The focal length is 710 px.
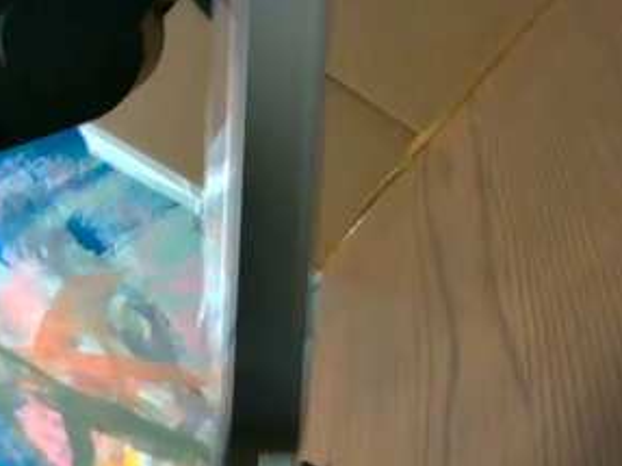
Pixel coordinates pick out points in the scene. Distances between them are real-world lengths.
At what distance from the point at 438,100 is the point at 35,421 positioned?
81.7 cm

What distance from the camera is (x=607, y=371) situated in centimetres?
33.7

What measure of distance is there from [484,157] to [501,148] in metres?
0.025

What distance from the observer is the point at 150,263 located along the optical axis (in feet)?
3.006

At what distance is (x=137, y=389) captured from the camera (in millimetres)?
1043

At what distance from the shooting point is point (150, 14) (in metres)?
0.243

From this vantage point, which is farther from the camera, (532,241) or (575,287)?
(532,241)

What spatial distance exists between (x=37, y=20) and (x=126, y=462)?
104.1 centimetres

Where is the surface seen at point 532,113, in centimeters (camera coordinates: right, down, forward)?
(17.1, -9.2, 57.4)

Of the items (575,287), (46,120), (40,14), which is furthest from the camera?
(575,287)

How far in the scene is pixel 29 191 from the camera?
0.875 m

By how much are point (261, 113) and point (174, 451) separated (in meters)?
1.128

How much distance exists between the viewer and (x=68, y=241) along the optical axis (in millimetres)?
910

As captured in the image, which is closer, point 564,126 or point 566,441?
point 566,441

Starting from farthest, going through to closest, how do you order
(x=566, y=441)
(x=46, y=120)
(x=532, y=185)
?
(x=532, y=185) → (x=566, y=441) → (x=46, y=120)

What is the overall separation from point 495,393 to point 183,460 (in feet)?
2.732

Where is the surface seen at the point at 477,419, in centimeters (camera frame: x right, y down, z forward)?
(9.4, 10.7, 40.4)

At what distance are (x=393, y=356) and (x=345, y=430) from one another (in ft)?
0.227

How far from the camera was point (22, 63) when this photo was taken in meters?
0.237

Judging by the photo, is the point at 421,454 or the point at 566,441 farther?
the point at 421,454

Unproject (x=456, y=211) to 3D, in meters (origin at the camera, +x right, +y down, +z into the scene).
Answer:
(0.118, -0.017, 0.595)

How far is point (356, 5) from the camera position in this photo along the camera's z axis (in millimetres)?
709

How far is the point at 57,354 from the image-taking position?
102.4 cm
